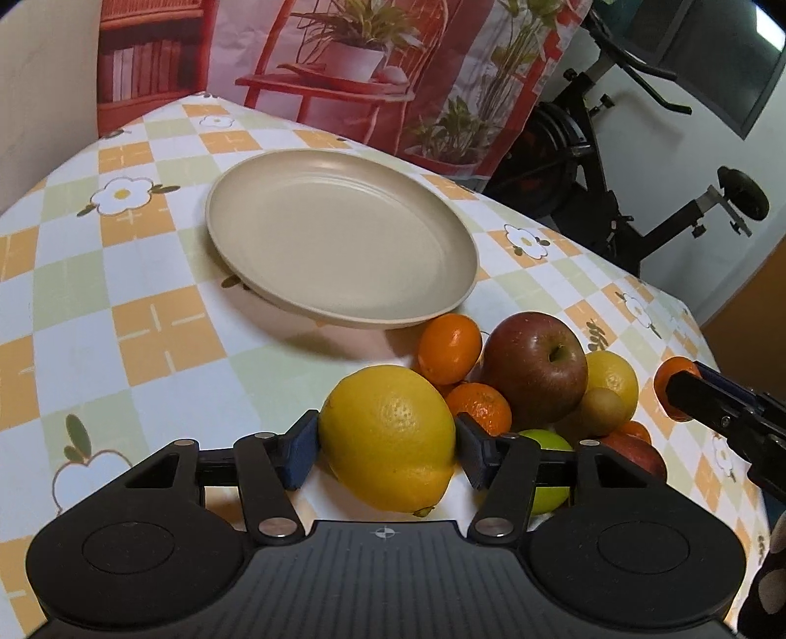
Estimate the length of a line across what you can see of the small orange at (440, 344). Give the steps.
Real size ≈ 3.4 cm
Opposite edges: (423, 331), (472, 368)
Size in pixels = √((472 − 423)² + (368 − 331)²) = 61 px
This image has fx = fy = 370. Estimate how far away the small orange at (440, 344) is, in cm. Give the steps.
Depth = focal length × real size ÷ size in pixels = 370 × 3.4 ÷ 61 = 20.6 cm
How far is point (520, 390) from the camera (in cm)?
18.3
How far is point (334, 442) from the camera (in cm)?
13.0
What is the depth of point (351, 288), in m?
0.236
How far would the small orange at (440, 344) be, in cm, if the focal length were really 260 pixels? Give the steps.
Depth = focal length × real size ÷ size in pixels = 260 × 3.4 ÷ 61 = 14.5 cm
